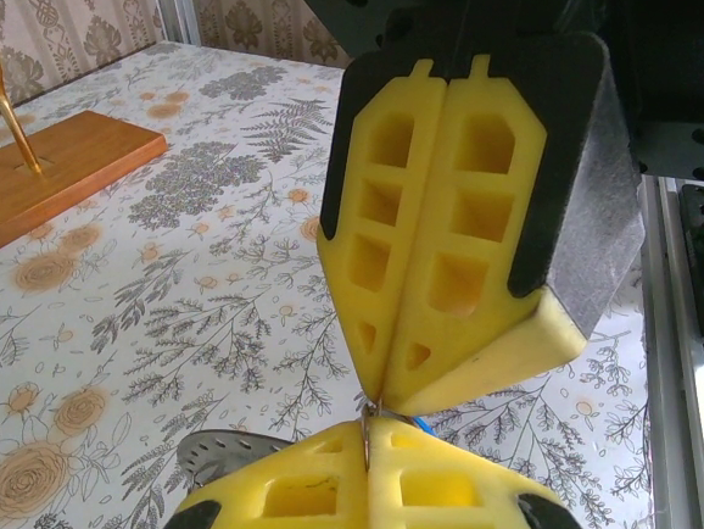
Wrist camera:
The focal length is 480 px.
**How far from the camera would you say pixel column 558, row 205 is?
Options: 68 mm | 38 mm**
68 mm

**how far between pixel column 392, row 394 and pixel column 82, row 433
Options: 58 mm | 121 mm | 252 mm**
252 mm

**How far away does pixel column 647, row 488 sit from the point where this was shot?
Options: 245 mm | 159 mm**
245 mm

